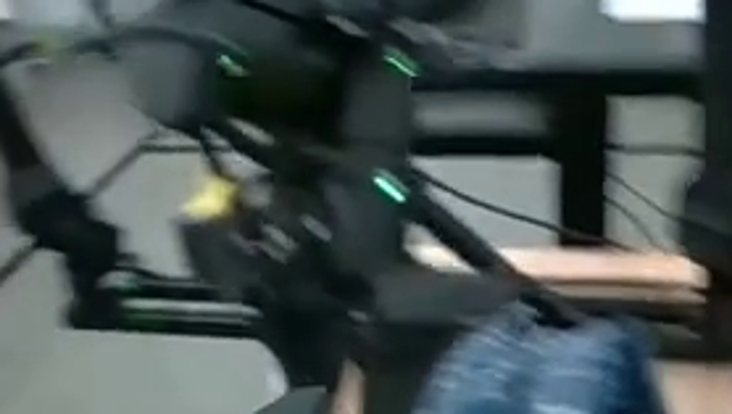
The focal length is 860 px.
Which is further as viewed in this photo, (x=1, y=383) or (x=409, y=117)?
(x=1, y=383)

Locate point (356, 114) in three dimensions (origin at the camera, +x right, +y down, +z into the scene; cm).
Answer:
(-0.3, -4.1, 39.4)

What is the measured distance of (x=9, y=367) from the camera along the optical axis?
238.5cm

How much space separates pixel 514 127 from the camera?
1.054m

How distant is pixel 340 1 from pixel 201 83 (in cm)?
7.4

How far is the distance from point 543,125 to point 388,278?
0.737m

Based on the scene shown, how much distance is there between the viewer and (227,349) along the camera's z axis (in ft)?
7.614

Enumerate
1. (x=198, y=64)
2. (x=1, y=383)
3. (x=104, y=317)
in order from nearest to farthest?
(x=198, y=64)
(x=104, y=317)
(x=1, y=383)

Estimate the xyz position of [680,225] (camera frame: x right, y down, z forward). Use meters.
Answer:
(0.258, 0.015, 0.677)

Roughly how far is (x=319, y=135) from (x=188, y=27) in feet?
0.231

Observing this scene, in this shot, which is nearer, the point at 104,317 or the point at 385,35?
the point at 385,35

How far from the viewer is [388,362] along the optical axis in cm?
36.9

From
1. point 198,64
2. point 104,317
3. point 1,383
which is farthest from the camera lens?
point 1,383

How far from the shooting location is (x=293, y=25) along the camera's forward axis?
1.234 feet

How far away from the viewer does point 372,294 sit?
0.387 m

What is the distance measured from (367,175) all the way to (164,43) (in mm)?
100

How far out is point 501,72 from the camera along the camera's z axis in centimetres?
113.4

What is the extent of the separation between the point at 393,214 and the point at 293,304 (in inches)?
2.51

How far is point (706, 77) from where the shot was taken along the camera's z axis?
23.58 inches

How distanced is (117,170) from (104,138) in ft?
1.129

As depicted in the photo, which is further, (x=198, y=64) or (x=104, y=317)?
(x=104, y=317)

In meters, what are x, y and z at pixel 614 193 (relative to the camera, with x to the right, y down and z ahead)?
(0.325, -0.017, 1.088)

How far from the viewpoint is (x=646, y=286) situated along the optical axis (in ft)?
2.635
